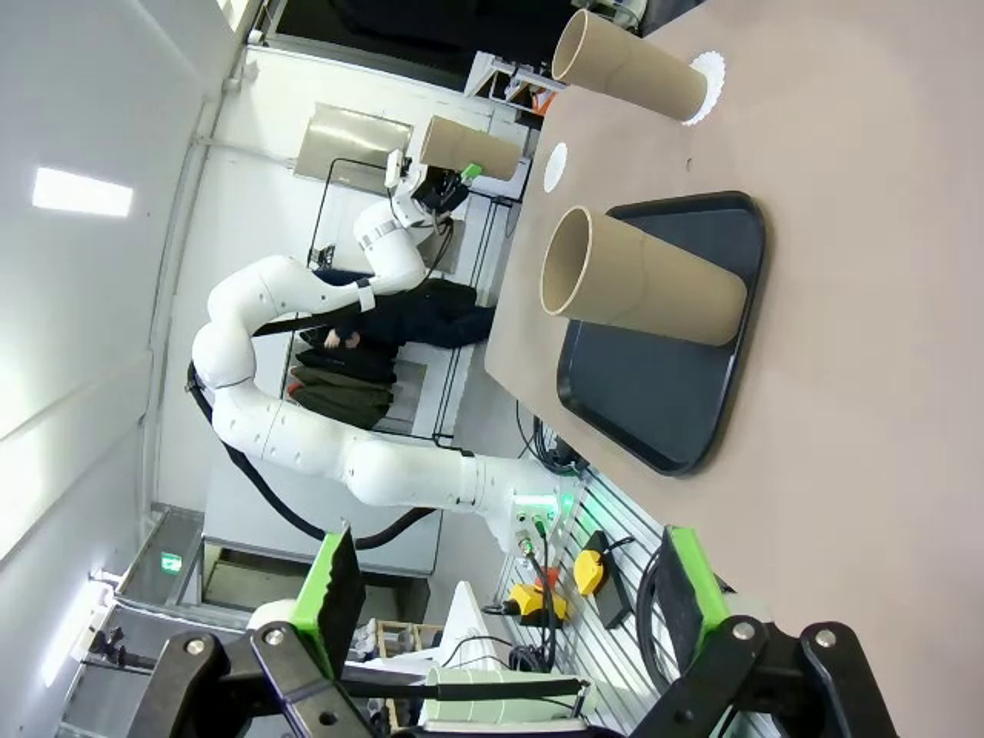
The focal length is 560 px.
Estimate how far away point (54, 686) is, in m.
2.367
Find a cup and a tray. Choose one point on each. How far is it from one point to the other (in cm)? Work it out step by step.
Cup: at (609, 272), depth ~ 38.1 cm
Tray: at (651, 391), depth ~ 55.3 cm
Gap in the image plane ~ 11.7 cm
Depth gap = 55.3 - 38.1 = 17.2 cm
Distance = sqrt(gap in the image plane**2 + depth gap**2) = sqrt(11.7**2 + 17.2**2) = 20.8 cm
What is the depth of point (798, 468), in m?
0.352
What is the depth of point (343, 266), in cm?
411.3
